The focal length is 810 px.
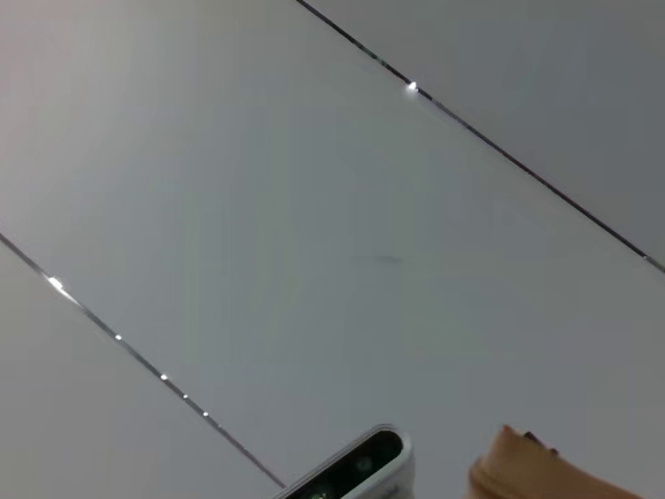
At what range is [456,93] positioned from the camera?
0.820 m

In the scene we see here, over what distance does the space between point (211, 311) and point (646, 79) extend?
454 millimetres

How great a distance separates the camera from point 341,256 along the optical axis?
2.673ft

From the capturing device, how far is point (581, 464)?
29.82 inches

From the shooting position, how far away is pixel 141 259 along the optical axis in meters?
0.823

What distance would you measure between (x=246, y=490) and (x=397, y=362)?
0.610ft

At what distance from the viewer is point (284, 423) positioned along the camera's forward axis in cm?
77.5

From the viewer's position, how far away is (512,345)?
78.5cm

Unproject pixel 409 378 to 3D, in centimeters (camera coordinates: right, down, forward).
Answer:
(7.4, 12.5, 78.1)

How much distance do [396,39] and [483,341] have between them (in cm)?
31.5

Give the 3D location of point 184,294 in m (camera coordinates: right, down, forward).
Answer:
(-0.148, 0.045, 0.811)

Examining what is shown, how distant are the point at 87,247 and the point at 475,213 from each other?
394mm

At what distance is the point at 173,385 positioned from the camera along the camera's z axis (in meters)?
0.789

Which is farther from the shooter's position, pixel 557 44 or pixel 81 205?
pixel 81 205

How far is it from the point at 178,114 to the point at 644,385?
54.0cm

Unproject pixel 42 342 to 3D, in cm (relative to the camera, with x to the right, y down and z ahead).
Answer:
(-28.5, 9.2, 80.5)

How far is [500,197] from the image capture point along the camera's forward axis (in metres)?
0.823

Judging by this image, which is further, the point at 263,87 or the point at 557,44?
the point at 263,87

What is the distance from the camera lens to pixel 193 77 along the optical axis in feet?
2.862

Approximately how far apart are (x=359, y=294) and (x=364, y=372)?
0.077 meters

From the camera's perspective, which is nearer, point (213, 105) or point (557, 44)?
point (557, 44)
